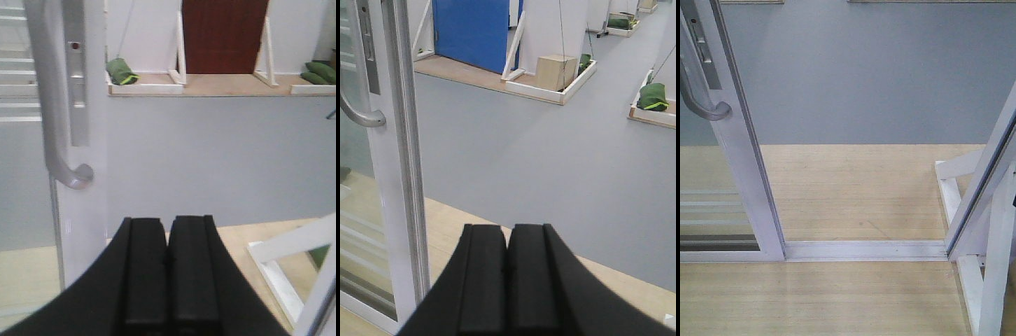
Which is closest to the camera between the spot at 243,306 and the handle at 46,105? The spot at 243,306.
Which is closest to the camera between the spot at 157,309 and the spot at 204,120? The spot at 157,309.
Which is closest to the camera between the spot at 276,151 and the spot at 159,90? The spot at 276,151.
Which is closest to the camera between the spot at 237,173 and the spot at 186,242? The spot at 186,242.
